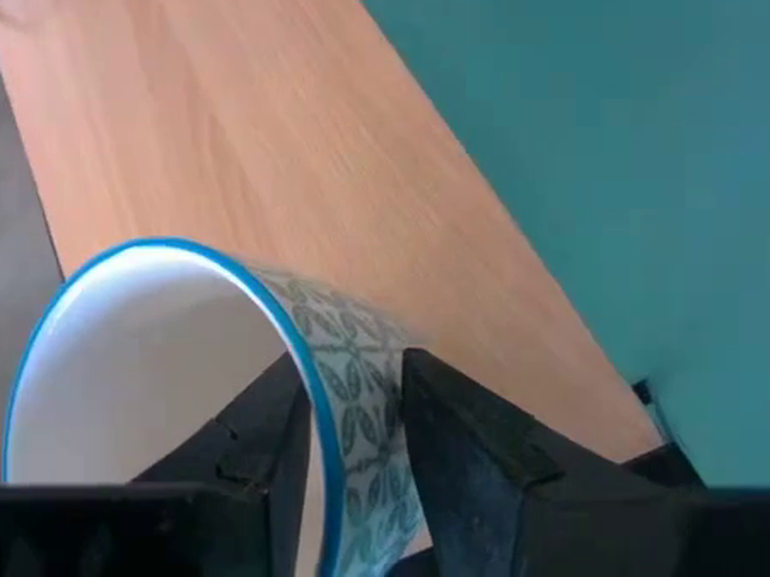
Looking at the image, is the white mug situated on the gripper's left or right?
left
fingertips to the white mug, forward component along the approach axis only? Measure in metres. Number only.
0.03
